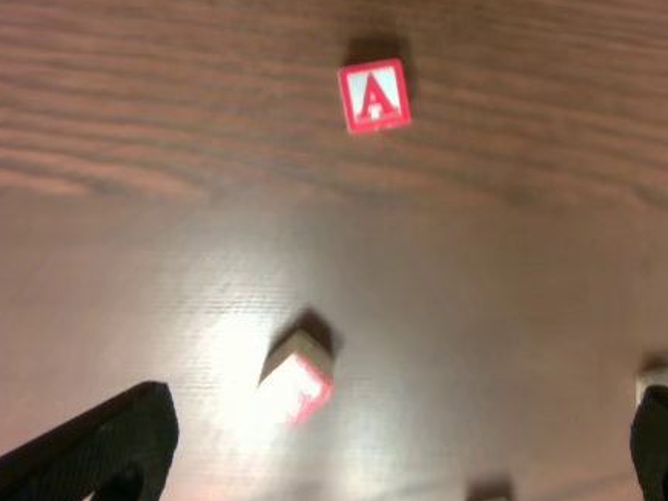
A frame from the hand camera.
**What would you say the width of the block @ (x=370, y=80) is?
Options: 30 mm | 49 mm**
30 mm

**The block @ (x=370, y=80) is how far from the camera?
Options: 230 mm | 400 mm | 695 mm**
230 mm

